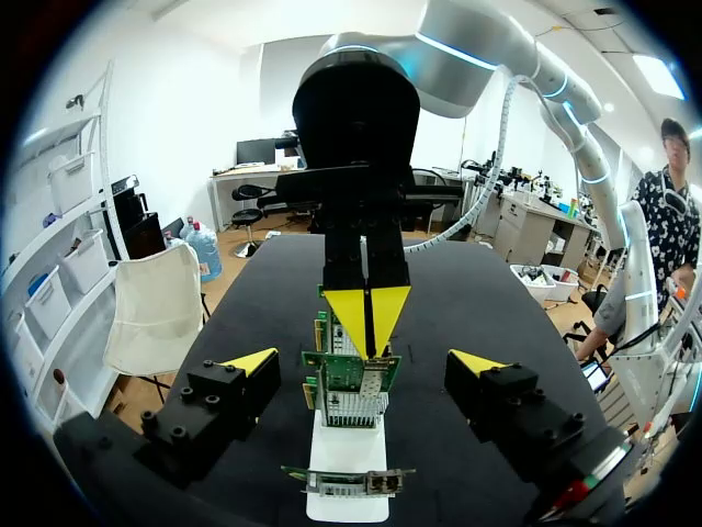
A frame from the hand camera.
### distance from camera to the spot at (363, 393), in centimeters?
15.5 cm or so.

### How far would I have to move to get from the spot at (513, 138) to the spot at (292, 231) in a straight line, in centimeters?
309.8 cm

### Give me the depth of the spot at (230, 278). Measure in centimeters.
About 173.6 cm.

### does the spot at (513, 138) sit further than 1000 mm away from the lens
Yes.

